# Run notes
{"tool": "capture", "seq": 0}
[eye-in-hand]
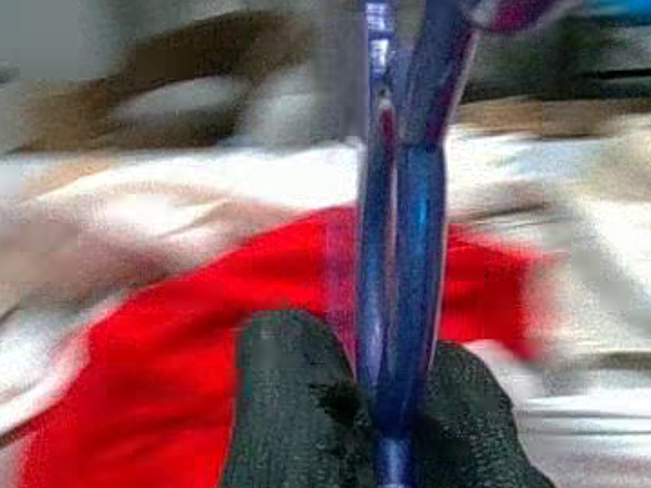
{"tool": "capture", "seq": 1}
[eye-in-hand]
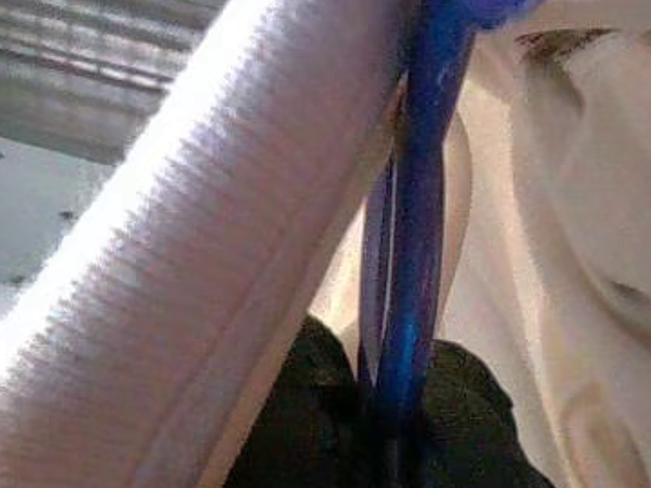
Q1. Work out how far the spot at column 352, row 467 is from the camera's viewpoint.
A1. The spot at column 352, row 467 has a depth from the camera of 6.5 centimetres.

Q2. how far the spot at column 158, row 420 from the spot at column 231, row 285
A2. The distance of the spot at column 158, row 420 from the spot at column 231, row 285 is about 1.2 centimetres.

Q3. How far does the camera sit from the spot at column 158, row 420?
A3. Measured from the camera, the spot at column 158, row 420 is 5.9 centimetres away.

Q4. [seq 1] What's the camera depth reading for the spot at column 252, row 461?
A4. The distance between the camera and the spot at column 252, row 461 comes out to 6.6 centimetres.

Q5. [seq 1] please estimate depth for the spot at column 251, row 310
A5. Looking through the camera, the spot at column 251, row 310 is about 6.1 centimetres away.

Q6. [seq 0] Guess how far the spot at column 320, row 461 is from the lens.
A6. The spot at column 320, row 461 is at a depth of 6.5 centimetres.

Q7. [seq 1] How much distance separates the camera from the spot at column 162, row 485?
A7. The camera sees the spot at column 162, row 485 at a depth of 6.0 centimetres.

